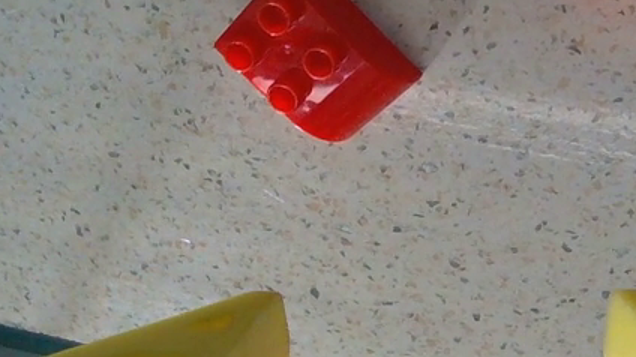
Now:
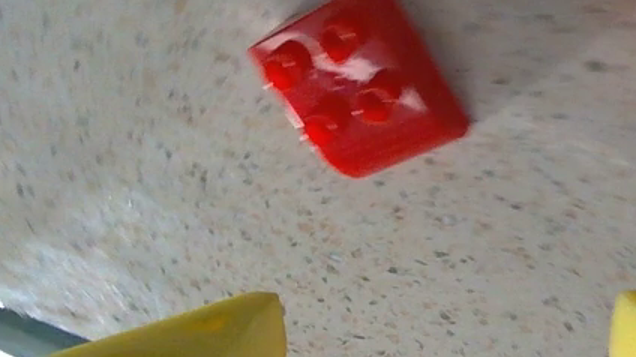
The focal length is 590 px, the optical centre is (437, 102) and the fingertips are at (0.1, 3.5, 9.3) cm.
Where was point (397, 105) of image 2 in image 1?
[341, 62]
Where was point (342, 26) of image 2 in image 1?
[279, 3]
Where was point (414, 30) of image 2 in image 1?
[351, 0]
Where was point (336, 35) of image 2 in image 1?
[276, 12]
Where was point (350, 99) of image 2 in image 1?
[300, 67]
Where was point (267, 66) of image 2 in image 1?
[227, 54]
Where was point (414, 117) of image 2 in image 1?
[361, 71]
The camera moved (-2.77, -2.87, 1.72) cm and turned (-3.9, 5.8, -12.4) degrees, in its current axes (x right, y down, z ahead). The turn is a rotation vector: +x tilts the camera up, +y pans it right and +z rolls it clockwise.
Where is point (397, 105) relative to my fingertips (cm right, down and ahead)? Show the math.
In image 1: (341, 62)
Lens distortion: small
With the camera's turn undone = (341, 62) rotated by (3.9, -5.8, 12.4) degrees = (294, -7)
Shift in y = -7 − 105 = -112 px
Pixels from centre = -7 − 102 = -109 px
Depth = (focal length × move down − pixels from centre × move ahead) / shift = (590 × (-2.87) − (-109) × 1.72) / (-112) = (-1693.3 − (-187.48)) / (-112) = -1505.82 / (-112) = 13.4 cm
Right of the camera = (x − centre x) × depth / focal length = (397 − 437) × 13.4 / 590 = -0.9 cm
Down from the camera = (y − centre y) × depth / focal length = (105 − 102) × 13.4 / 590 = 0.1 cm
From the fingertips = (right, down, depth) − fingertips = (-0.9, 0.1, 13.4) − (0.1, 3.5, 9.3) = (-1.0, -3.4, 4.1) cm
Is that point where the fingertips would close? no
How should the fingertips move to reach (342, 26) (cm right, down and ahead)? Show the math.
In image 1: (279, 3)
Lens distortion: small
With the camera's turn undone = (279, 3) rotated by (3.9, -5.8, 12.4) degrees = (241, -82)
Shift in y = -82 − 26 = -108 px
Pixels from centre = -82 − 102 = -184 px
Depth = (focal length × move down − pixels from centre × move ahead) / shift = (590 × (-2.87) − (-184) × 1.72) / (-108) = (-1693.3 − (-316.48)) / (-108) = -1376.82 / (-108) = 12.7 cm
Right of the camera = (x − centre x) × depth / focal length = (342 − 437) × 12.7 / 590 = -2.0 cm
Down from the camera = (y − centre y) × depth / focal length = (26 − 102) × 12.7 / 590 = -1.6 cm
From the fingertips = (right, down, depth) − fingertips = (-2.0, -1.6, 12.7) − (0.1, 3.5, 9.3) = (-2.1, -5.1, 3.4) cm
Is that point where the fingertips would close? no
